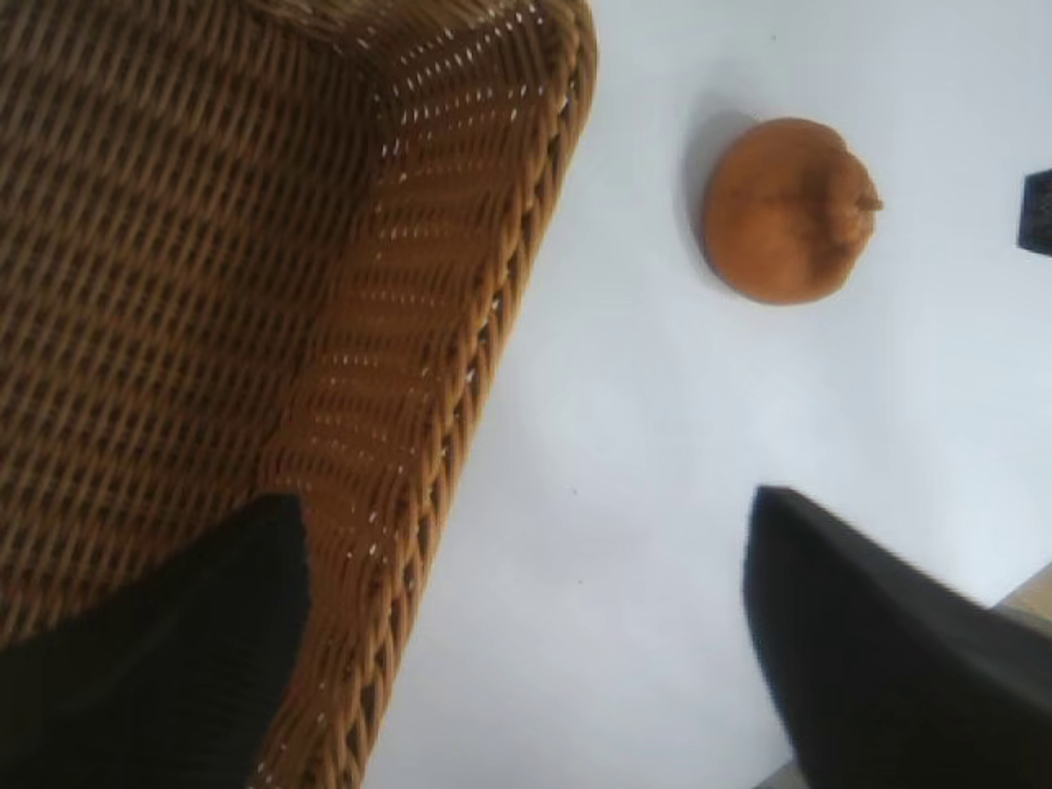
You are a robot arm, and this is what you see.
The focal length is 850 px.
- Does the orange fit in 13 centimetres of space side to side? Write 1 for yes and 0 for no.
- 1
